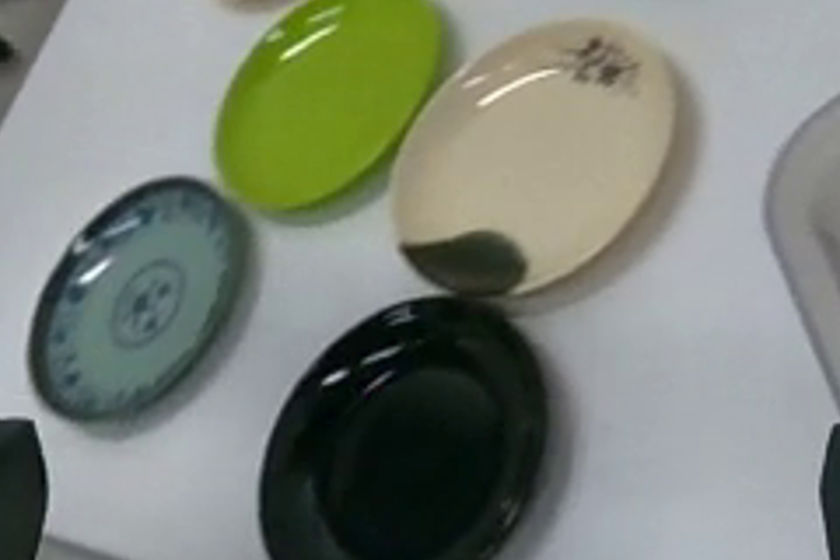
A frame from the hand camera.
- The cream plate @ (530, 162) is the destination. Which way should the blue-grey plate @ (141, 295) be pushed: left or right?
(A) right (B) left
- (A) right
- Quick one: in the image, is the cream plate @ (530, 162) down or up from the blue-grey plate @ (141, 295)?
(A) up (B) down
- (A) up
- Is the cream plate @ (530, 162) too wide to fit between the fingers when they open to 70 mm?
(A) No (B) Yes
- (B) Yes
